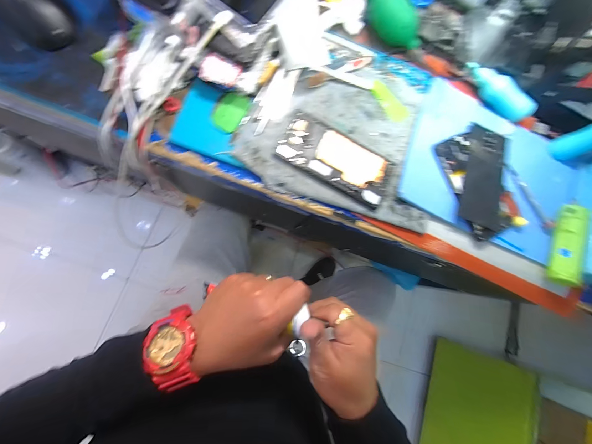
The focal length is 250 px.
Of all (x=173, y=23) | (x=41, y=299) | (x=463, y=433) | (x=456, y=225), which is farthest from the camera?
(x=41, y=299)

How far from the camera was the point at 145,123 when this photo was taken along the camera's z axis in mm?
314

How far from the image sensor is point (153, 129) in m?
0.32

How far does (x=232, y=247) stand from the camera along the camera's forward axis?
1.804ft

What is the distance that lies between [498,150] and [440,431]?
1.39 metres

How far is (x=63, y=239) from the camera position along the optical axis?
1325mm

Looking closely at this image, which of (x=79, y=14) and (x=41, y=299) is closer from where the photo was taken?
(x=79, y=14)

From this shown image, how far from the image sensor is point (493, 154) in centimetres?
38.6

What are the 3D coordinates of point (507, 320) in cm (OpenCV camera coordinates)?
(105.5, 49.3, 124.6)

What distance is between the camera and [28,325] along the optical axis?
4.445ft

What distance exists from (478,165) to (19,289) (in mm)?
1954

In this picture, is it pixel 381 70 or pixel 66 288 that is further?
pixel 66 288

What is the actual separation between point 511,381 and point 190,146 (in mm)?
1360

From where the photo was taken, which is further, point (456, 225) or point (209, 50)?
point (456, 225)

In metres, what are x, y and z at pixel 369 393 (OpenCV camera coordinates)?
(0.075, 0.177, 0.258)

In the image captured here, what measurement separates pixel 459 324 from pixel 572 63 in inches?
55.07

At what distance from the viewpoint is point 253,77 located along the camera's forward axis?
0.32 meters

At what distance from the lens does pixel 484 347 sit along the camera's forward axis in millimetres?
1324

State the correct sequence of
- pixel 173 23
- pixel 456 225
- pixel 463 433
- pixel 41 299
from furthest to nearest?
pixel 41 299 > pixel 463 433 > pixel 456 225 > pixel 173 23

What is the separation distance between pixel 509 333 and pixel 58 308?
96.55 inches

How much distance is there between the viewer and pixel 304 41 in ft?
1.16

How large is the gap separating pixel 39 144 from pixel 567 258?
1383 millimetres

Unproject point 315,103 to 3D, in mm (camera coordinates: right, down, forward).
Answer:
(29, -170, 360)
